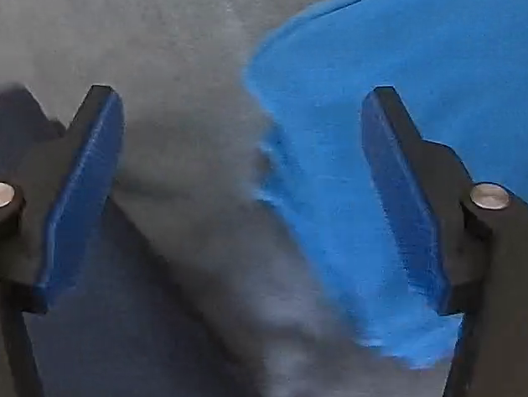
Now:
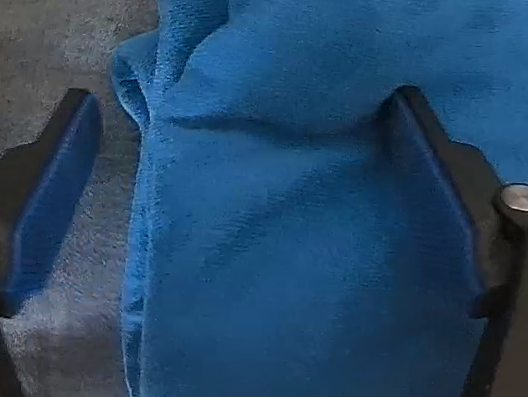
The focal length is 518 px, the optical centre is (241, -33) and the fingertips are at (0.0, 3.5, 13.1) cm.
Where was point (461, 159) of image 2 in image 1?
[430, 157]
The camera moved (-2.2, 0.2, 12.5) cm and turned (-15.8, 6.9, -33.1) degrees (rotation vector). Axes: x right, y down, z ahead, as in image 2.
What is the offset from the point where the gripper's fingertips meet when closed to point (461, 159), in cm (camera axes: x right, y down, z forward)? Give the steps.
Match in image 1: (430, 157)
Lens distortion: too large to triangulate
Estimated depth ≈ 8.1 cm
Right of the camera ≈ 3.9 cm
Down from the camera ≈ 3.4 cm
Offset = (right, down, depth) − fingertips = (3.9, 3.4, 8.1) − (0.0, 3.5, 13.1) = (3.9, -0.1, -5.0) cm
Is that point where the fingertips would close? maybe
